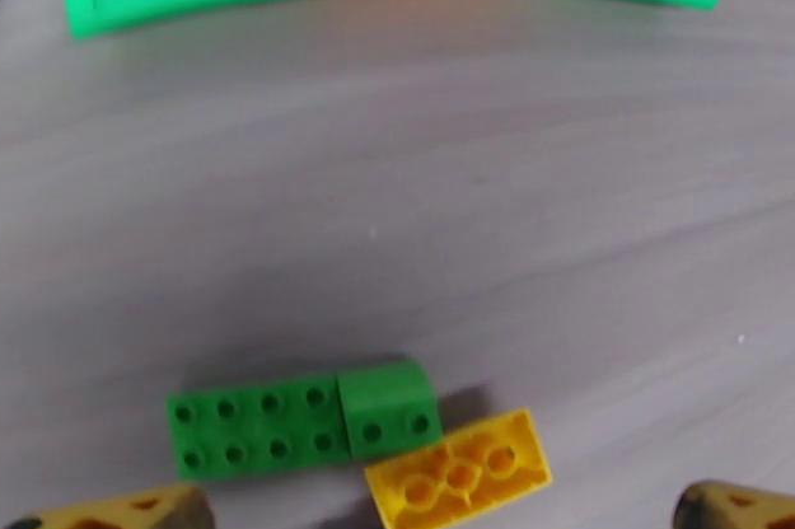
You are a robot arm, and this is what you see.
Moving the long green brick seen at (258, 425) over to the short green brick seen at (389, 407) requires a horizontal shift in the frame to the right.
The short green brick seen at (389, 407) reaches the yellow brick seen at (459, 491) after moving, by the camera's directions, 24 mm to the right, 33 mm down and 4 mm forward.
